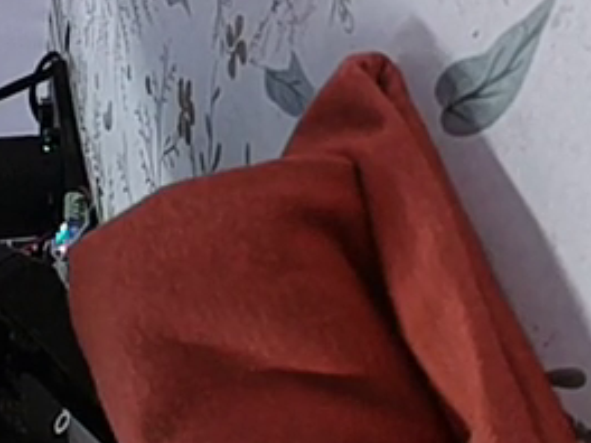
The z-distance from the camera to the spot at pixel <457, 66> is 9.3 cm.
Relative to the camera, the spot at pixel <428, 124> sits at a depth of 10.0 cm.
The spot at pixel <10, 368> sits 15.7 cm from the camera.
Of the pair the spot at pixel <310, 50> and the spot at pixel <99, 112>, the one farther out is the spot at pixel <99, 112>.
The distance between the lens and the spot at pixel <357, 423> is 8.2 cm.
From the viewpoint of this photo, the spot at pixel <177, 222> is 9.1 cm away.
